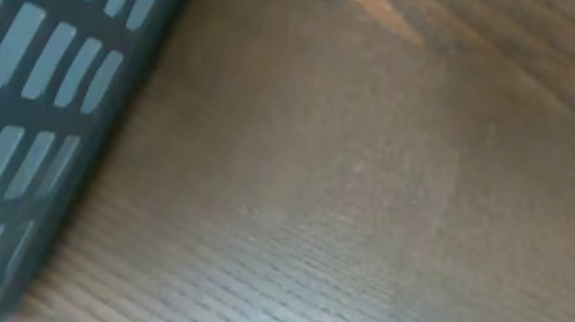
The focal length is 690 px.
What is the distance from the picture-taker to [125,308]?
325mm

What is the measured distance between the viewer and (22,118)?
24.8 cm

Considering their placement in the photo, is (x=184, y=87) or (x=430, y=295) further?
(x=184, y=87)

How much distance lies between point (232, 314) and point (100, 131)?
0.324 ft

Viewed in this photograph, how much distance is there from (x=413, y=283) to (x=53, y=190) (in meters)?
0.155

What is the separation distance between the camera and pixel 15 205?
275mm

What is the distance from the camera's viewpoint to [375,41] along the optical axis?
0.313 m

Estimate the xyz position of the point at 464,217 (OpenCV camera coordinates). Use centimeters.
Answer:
(7.9, 2.5, 29.8)

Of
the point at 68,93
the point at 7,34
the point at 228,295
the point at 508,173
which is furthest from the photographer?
the point at 228,295

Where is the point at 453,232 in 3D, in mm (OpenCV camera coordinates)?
(74, 32, 298)

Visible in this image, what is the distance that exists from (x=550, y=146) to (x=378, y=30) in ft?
0.311

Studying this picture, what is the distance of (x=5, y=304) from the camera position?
0.321 metres

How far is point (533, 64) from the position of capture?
29.7 cm

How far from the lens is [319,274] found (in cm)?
30.9

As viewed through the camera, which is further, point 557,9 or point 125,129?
point 125,129

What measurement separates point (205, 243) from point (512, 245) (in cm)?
13.8

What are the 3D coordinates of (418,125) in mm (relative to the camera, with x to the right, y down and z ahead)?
(59, -16, 306)

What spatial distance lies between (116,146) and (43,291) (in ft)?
0.238

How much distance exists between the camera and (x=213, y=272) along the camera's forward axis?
1.045 feet

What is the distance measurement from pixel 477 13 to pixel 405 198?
0.091 metres

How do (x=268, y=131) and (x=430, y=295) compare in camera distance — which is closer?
(x=430, y=295)

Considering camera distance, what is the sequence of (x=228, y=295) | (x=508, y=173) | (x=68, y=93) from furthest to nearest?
(x=228, y=295) > (x=508, y=173) > (x=68, y=93)

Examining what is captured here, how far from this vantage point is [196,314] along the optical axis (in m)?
0.318
